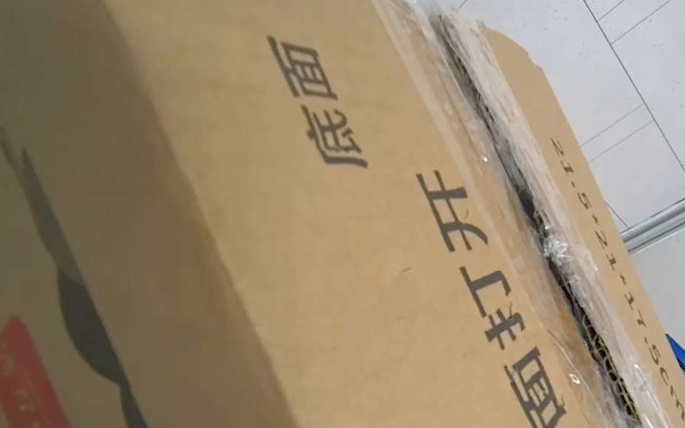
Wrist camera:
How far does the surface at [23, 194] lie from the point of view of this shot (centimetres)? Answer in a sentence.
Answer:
The camera is separated from the surface at [23, 194] by 12.4 centimetres.
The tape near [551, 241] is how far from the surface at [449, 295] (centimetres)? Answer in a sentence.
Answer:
Taking depth into account, the surface at [449, 295] and the tape near [551, 241] are 6.8 centimetres apart.
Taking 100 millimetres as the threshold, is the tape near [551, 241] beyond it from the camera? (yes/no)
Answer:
Yes
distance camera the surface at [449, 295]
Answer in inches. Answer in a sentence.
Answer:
From where the picture was taken, the surface at [449, 295] is about 4.2 inches away.
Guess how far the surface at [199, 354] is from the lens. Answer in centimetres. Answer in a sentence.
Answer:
In camera coordinates, the surface at [199, 354] has a depth of 8.8 centimetres.
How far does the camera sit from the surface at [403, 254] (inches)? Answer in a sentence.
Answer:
From where the picture was taken, the surface at [403, 254] is about 4.1 inches away.
